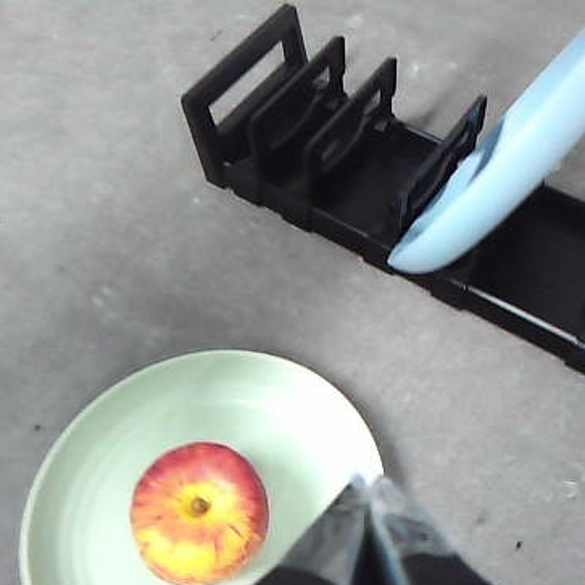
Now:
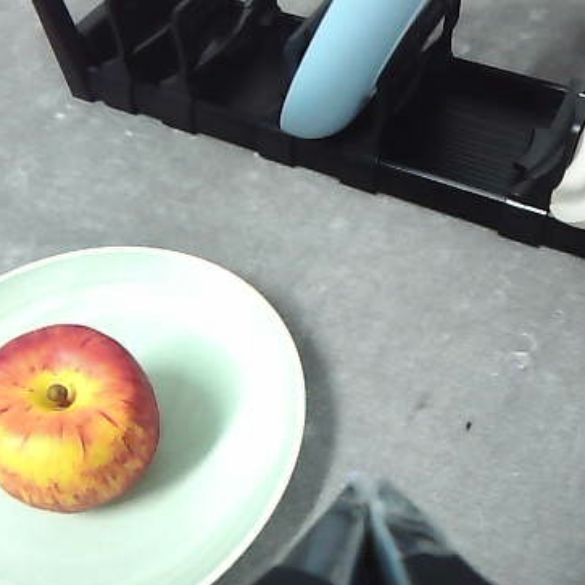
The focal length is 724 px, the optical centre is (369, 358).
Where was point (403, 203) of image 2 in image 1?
[484, 322]
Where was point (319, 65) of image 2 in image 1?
[429, 243]
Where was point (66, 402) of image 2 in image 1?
[205, 511]
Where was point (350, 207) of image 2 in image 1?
[437, 320]
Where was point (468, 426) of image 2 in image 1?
[518, 545]
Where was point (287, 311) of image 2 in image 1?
[374, 417]
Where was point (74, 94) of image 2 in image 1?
[208, 179]
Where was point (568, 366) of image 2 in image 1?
out of view
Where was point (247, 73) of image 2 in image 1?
[359, 176]
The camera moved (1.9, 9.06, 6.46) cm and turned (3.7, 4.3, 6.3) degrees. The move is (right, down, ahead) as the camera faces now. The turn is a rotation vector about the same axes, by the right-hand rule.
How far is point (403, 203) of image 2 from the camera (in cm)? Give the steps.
Match in image 1: (484, 322)
Lens distortion: small
Without the rotation = (484, 322) rotated by (-3.7, -4.3, -6.3) degrees = (427, 360)
Parallax in y = 360 - 203 = 157 px
Pixels from centre = 360 - 358 = 2 px
Depth = (focal length * move down - pixels from centre * move ahead) / parallax = (724 * 9.06 - 2 * 6.46) / 157 = (6559.44 - 12.92) / 157 = 6546.52 / 157 = 41.7 cm
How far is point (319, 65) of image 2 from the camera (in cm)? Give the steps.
Match in image 1: (429, 243)
Lens distortion: small
Without the rotation = (429, 243) rotated by (-3.7, -4.3, -6.3) degrees = (364, 288)
Parallax in y = 288 - 65 = 223 px
Pixels from centre = 288 - 358 = -70 px
Depth = (focal length * move down - pixels from centre * move ahead) / parallax = (724 * 9.06 - (-70) * 6.46) / 223 = (6559.44 - (-452.2)) / 223 = 7011.64 / 223 = 31.4 cm
